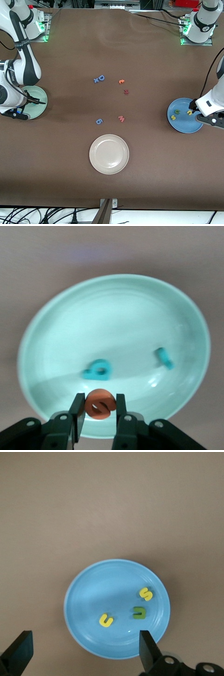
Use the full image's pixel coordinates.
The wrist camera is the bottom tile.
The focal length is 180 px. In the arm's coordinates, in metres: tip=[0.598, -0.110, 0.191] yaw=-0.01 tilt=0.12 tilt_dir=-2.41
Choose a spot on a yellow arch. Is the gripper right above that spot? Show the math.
Yellow arch: at (105, 622)
Where the gripper would land: (101, 581)
Gap right in the picture ≈ 0.008 m
Gap up in the picture ≈ -0.082 m
Picture right, in the arm's axes = (cos(yaw), sin(yaw)) = (cos(-0.01), sin(-0.01)) = (1.000, -0.010)
Picture up, in the arm's axes = (-sin(yaw), cos(yaw)) = (0.010, 1.000)
Move = gap right × picture right + gap up × picture up = 0.008 × (1.000, -0.010) + (-0.082) × (0.010, 1.000) = (0.007, -0.082) m
Target = tip + move = (0.598, -0.110) + (0.007, -0.082) = (0.605, -0.192) m
Length of the move = √(0.007² + (-0.082)²) = 0.082 m
Lined up (within 0.02 m)? 0.082 ≥ 0.02, so no
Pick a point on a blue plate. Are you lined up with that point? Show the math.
Blue plate: at (106, 587)
Where the gripper would land: (101, 581)
Gap right in the picture ≈ 0.009 m
Gap up in the picture ≈ -0.012 m
Picture right, in the arm's axes = (cos(yaw), sin(yaw)) = (cos(-0.01), sin(-0.01)) = (1.000, -0.010)
Picture up, in the arm's axes = (-sin(yaw), cos(yaw)) = (0.010, 1.000)
Move = gap right × picture right + gap up × picture up = 0.009 × (1.000, -0.010) + (-0.012) × (0.010, 1.000) = (0.009, -0.012) m
Target = tip + move = (0.598, -0.110) + (0.009, -0.012) = (0.607, -0.122) m
Length of the move = √(0.009² + (-0.012)²) = 0.015 m
Lined up (within 0.02 m)? 0.015 < 0.02, so yes
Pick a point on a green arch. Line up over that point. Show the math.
Green arch: at (138, 613)
Where the gripper would land: (101, 581)
Gap right in the picture ≈ 0.073 m
Gap up in the picture ≈ -0.064 m
Picture right, in the arm's axes = (cos(yaw), sin(yaw)) = (cos(-0.01), sin(-0.01)) = (1.000, -0.010)
Picture up, in the arm's axes = (-sin(yaw), cos(yaw)) = (0.010, 1.000)
Move = gap right × picture right + gap up × picture up = 0.073 × (1.000, -0.010) + (-0.064) × (0.010, 1.000) = (0.072, -0.065) m
Target = tip + move = (0.598, -0.110) + (0.072, -0.065) = (0.670, -0.175) m
Length of the move = √(0.072² + (-0.065)²) = 0.097 m
Lined up to begin with (within 0.02 m)? 0.097 ≥ 0.02, so no
